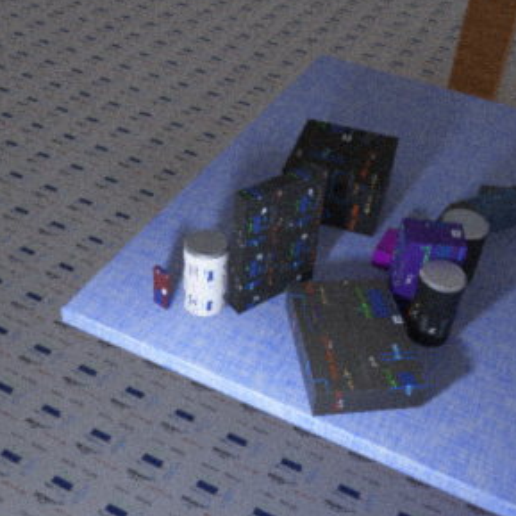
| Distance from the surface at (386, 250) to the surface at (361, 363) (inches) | 10.2 inches |
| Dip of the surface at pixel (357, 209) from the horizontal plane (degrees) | 90° |
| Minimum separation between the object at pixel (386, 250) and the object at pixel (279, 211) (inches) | 4.2 inches |
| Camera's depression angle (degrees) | 41° |
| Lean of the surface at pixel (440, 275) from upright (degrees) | 89° |
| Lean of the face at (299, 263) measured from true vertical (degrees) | 0° |
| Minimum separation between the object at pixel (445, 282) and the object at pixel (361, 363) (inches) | 0.7 inches |
